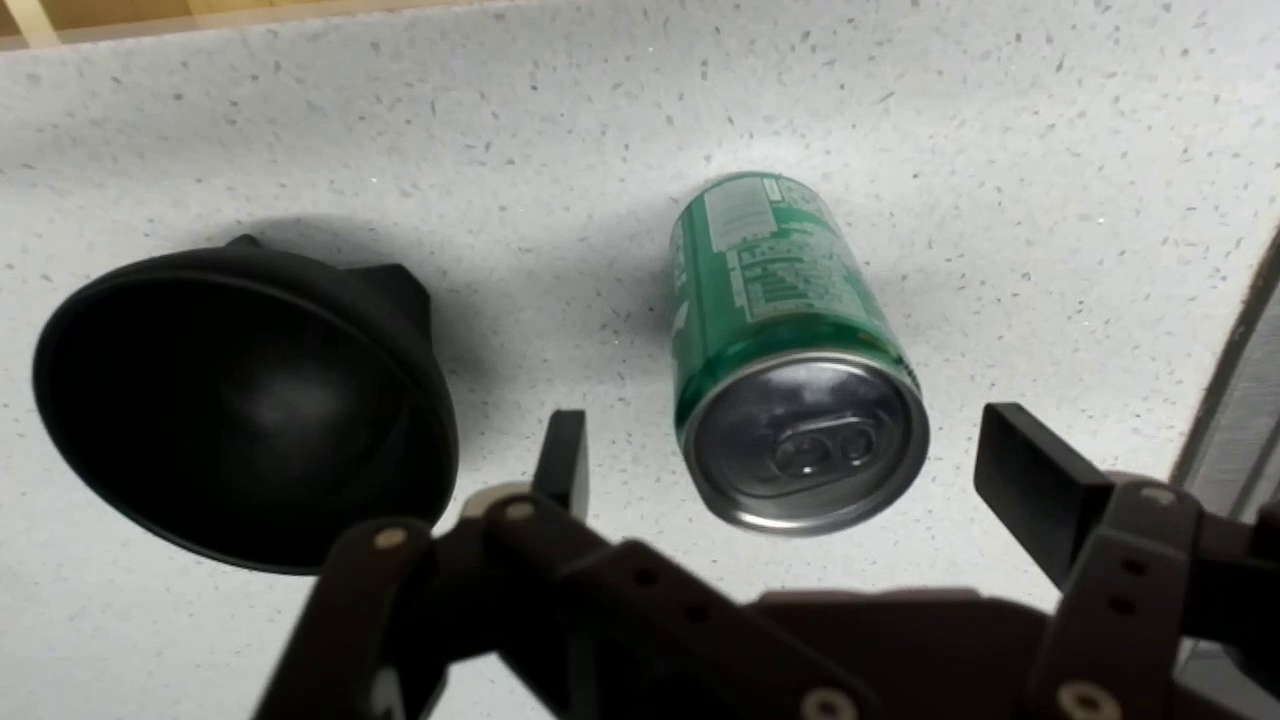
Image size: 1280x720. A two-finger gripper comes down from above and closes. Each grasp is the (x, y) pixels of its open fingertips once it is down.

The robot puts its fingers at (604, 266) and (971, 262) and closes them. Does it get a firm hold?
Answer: No

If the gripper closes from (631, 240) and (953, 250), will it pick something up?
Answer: No

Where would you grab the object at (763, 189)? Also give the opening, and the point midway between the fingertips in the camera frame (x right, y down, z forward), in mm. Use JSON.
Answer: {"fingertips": [[642, 404], [944, 339]], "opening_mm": 76, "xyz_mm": [35, 5, 183]}

